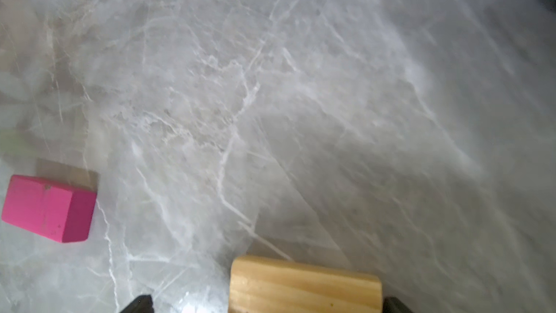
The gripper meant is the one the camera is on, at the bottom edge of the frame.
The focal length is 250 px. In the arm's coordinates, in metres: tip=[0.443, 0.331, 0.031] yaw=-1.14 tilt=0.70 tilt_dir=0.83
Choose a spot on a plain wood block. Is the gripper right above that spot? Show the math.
Plain wood block: pixel (303, 312)
Going straight down, the gripper lands at: (271, 309)
Gap right in the image ≈ 0.013 m
Gap up in the image ≈ 0.001 m
Image right, in the arm's axes = (cos(yaw), sin(yaw)) = (cos(-1.14), sin(-1.14)) = (0.418, -0.909)
Image up, in the arm's axes = (-sin(yaw), cos(yaw)) = (0.909, 0.418)
Move = gap right * image right + gap up * image up = 0.013 * (0.418, -0.909) + 0.001 * (0.909, 0.418) = (0.006, -0.011) m
Goal = tip + move = (0.443, 0.331) + (0.006, -0.011) = (0.449, 0.320) m
Distance to move = sqrt(0.006^2 + (-0.011)^2) = 0.013 m
Lined up (within 0.02 m)? 0.013 < 0.02, so yes
